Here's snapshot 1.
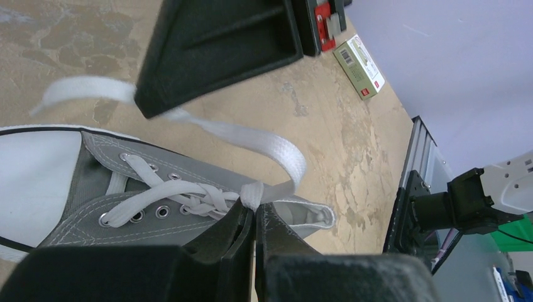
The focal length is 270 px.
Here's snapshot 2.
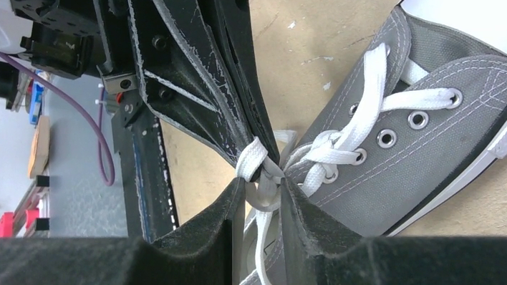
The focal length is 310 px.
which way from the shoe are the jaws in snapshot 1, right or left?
Right.

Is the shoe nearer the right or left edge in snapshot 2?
Right.

